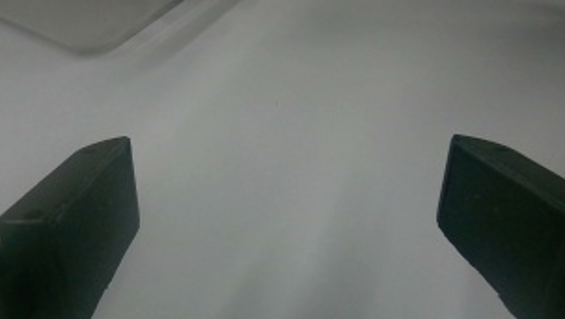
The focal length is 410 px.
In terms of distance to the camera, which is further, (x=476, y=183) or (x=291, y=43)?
(x=291, y=43)

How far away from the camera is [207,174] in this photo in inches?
6.82

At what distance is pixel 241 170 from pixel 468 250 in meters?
0.104

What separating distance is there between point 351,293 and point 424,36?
191 millimetres

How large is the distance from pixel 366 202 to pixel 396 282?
0.119ft

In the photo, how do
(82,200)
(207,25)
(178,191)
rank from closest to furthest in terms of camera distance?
(82,200)
(178,191)
(207,25)

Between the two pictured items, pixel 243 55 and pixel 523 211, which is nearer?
pixel 523 211

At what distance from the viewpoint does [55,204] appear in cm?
7.0

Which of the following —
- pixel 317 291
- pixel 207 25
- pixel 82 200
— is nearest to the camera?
pixel 82 200

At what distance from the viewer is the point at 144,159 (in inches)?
6.88

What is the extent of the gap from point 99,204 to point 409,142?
0.507 ft

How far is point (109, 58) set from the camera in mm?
221

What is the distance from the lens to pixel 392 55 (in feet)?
0.821

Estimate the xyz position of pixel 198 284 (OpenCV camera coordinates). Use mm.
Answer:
(-30, 44, 139)

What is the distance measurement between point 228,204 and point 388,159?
0.256ft

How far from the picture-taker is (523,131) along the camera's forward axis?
21.3cm

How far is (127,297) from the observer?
0.438 ft

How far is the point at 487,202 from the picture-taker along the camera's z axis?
3.41 inches

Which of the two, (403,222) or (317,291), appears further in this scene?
(403,222)

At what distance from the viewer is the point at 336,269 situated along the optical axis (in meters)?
0.149

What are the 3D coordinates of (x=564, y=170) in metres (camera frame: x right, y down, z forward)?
(0.133, 0.005, 0.197)

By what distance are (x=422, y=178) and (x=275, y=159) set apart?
67 mm

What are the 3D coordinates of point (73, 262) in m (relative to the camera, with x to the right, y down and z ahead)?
(-0.038, 0.019, 0.072)
